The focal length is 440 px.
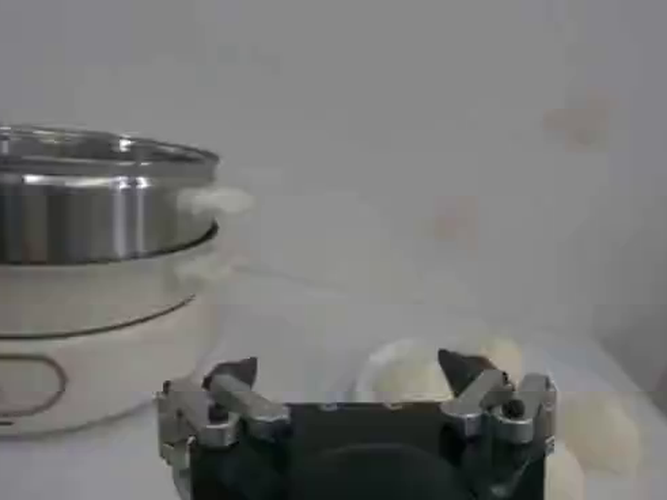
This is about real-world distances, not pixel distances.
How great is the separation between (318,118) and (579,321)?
532 mm

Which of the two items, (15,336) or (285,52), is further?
(285,52)

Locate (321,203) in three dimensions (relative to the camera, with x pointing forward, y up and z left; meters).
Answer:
(0.732, 0.077, 0.020)

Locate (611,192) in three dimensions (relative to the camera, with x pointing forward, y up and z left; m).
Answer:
(0.668, 0.087, -0.420)

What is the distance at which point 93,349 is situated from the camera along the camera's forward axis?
1.097 ft

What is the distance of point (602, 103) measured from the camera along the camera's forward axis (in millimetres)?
641

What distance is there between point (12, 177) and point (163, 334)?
0.538ft

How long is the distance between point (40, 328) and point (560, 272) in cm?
69.5

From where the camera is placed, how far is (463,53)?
0.65 m

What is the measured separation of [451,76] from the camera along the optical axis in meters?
0.66

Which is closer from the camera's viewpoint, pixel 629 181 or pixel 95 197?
pixel 95 197

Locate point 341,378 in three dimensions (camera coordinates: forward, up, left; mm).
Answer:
(507, -147, -9)

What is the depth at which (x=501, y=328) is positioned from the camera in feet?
2.24

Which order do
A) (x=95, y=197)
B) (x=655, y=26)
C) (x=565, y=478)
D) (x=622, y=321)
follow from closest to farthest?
(x=95, y=197), (x=565, y=478), (x=655, y=26), (x=622, y=321)

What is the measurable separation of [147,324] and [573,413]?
0.43 meters

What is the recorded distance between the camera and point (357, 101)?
0.69 meters

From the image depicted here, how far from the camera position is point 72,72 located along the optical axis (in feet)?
2.44

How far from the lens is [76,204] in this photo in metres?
0.30

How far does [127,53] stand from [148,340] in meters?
0.57

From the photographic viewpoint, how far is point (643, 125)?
2.102 ft

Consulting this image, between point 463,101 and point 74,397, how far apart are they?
0.61 m

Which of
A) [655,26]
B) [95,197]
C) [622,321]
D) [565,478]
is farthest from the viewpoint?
[622,321]

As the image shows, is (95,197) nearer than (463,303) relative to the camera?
Yes
